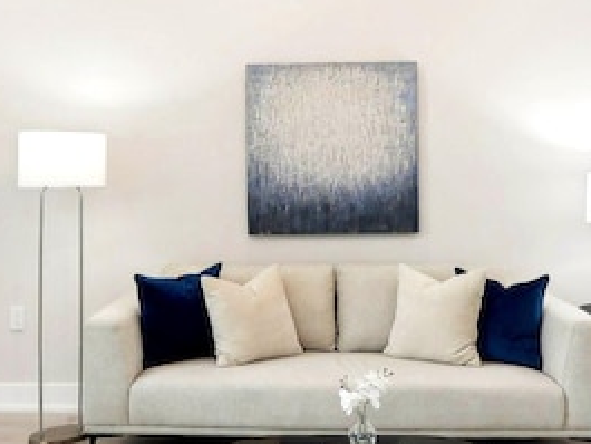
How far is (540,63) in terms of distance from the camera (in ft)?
12.5

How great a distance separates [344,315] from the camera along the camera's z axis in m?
3.56

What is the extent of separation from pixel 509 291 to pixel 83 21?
2559 millimetres

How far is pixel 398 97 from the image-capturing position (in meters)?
3.77

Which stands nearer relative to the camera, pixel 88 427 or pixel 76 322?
pixel 88 427

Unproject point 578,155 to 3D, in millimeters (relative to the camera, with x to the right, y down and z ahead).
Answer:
(1494, -357, 3835)

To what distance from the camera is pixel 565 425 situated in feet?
9.82

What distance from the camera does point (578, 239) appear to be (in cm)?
385

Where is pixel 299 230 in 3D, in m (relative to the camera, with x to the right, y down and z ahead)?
(0.02, 0.04, 3.82)

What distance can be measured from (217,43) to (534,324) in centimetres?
211

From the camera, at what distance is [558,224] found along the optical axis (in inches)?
152

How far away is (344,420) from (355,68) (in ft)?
5.86

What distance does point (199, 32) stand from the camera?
381 cm

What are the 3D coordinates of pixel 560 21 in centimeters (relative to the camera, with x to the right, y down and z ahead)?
(140, -106, 380)

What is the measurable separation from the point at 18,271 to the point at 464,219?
7.83ft

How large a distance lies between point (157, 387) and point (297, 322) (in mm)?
784

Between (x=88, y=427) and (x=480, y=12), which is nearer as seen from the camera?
(x=88, y=427)

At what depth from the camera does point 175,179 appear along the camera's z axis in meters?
3.85

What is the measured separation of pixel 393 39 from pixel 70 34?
1721 mm

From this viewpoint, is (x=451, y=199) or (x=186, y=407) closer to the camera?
(x=186, y=407)

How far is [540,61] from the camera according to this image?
381 centimetres
